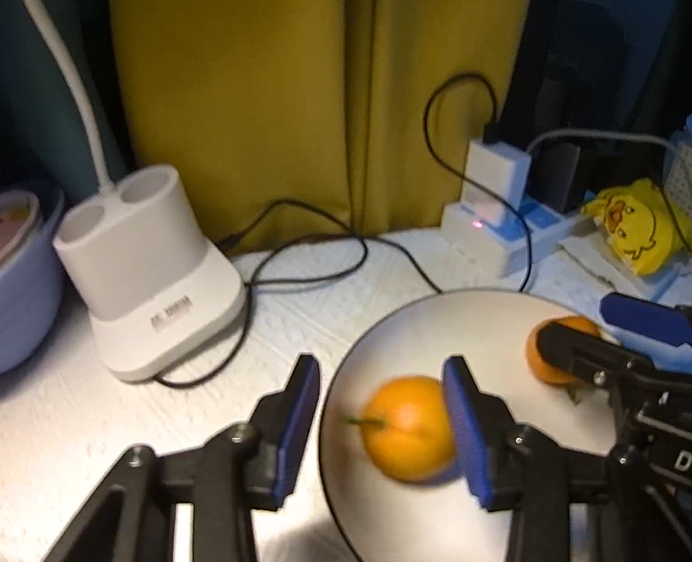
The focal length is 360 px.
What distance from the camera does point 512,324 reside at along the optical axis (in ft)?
0.606

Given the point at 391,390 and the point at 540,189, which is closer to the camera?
the point at 391,390

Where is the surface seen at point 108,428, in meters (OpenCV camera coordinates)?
(-0.128, 0.077, 0.147)

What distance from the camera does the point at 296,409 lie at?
90 millimetres

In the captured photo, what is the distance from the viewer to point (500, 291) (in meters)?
0.190

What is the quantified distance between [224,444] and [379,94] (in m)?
0.210

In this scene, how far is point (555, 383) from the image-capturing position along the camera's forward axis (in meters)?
0.165

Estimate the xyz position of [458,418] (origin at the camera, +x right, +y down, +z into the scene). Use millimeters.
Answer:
(30, 38, 89)

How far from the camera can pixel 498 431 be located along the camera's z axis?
0.243 feet

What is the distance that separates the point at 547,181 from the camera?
10.44 inches

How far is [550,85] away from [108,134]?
39.3 cm

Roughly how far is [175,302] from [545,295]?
246mm

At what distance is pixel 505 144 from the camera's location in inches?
9.35

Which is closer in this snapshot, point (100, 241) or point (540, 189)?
point (100, 241)

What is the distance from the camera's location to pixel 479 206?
0.255 metres

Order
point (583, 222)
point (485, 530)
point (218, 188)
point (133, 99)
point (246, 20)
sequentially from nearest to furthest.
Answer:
point (485, 530) < point (246, 20) < point (133, 99) < point (218, 188) < point (583, 222)

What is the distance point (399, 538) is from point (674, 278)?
0.327m

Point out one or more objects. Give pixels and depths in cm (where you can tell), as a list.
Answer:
- white plate (449, 551): 10.8 cm
- lilac bowl (10, 318)
- blurred orange (409, 445): 12.0 cm
